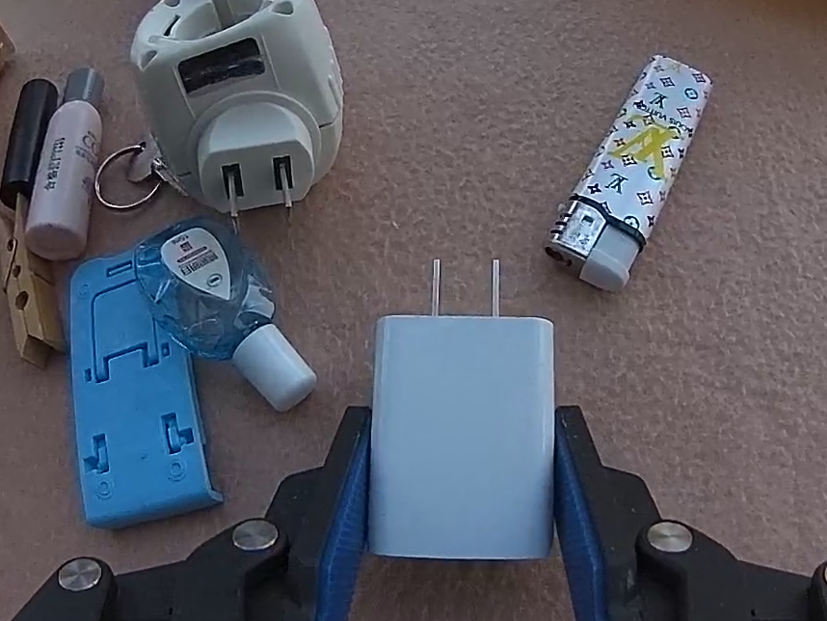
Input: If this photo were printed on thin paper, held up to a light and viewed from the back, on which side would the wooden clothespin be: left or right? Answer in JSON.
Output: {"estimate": "right"}
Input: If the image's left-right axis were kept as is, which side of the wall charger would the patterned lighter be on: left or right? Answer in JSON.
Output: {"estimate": "right"}
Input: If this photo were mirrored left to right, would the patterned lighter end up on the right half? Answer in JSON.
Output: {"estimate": "no"}
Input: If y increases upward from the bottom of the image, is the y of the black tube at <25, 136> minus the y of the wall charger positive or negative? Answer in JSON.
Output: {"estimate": "positive"}
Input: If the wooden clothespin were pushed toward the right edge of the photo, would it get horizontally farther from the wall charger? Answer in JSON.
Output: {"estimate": "no"}
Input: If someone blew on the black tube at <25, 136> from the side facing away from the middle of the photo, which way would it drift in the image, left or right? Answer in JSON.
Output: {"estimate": "right"}
